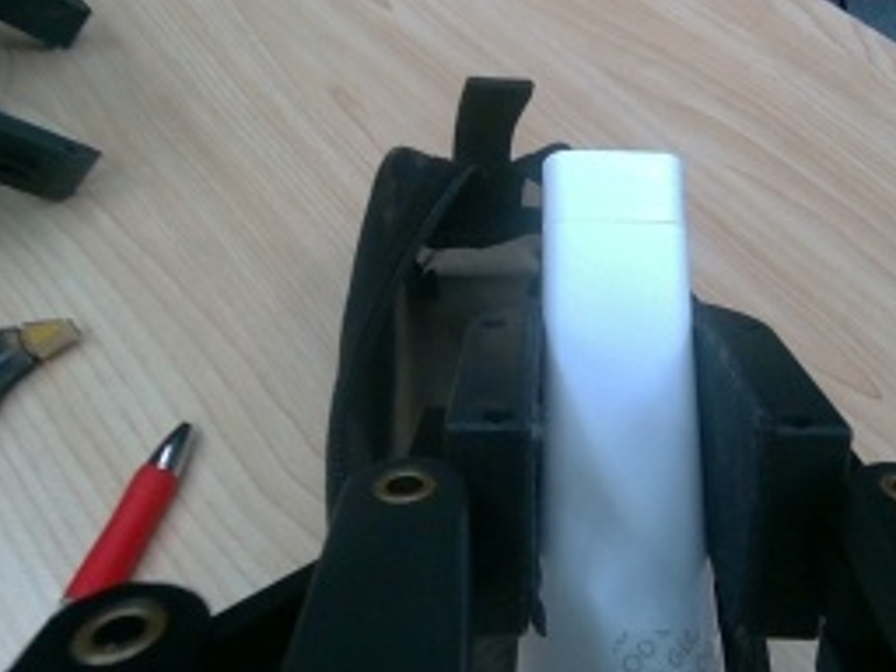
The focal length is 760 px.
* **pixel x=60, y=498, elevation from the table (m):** 0.000
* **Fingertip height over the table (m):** 0.118
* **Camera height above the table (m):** 0.214
